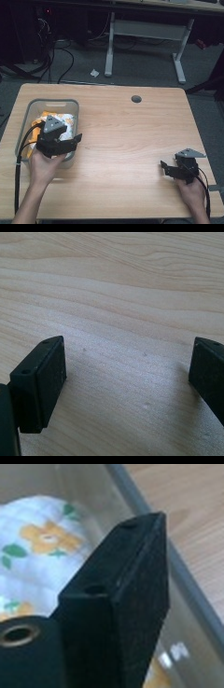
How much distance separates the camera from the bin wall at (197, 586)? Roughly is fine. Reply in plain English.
Roughly 18 cm.
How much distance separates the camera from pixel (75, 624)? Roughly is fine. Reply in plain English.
Roughly 8 cm.
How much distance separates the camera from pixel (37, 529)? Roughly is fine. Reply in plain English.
Roughly 26 cm.
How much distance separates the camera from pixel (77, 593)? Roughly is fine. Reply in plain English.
Roughly 8 cm.
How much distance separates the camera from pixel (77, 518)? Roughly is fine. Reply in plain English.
Roughly 29 cm.
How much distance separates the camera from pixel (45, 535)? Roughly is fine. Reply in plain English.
Roughly 26 cm.
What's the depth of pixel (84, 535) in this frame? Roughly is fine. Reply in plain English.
29 cm, roughly.
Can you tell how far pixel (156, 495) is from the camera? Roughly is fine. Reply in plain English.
33 cm or so.
